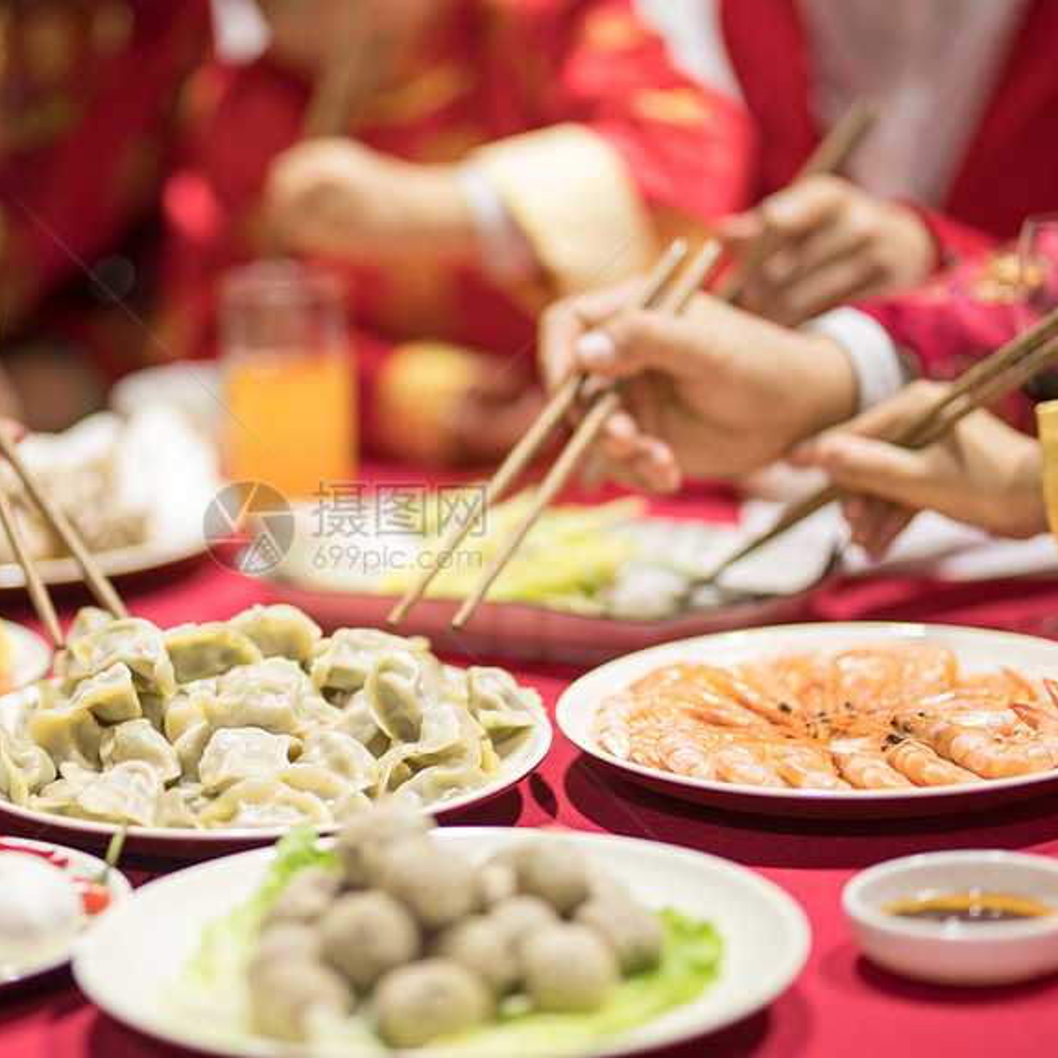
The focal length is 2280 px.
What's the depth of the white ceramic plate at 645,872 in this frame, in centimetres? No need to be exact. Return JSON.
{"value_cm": 81}
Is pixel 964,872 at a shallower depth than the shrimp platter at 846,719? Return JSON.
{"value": true}
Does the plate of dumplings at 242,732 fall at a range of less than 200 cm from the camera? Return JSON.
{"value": true}
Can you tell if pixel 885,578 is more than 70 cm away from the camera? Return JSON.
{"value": true}
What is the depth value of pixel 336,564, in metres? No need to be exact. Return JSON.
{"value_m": 1.21}
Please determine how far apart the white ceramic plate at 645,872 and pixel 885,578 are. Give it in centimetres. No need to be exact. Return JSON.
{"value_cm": 51}
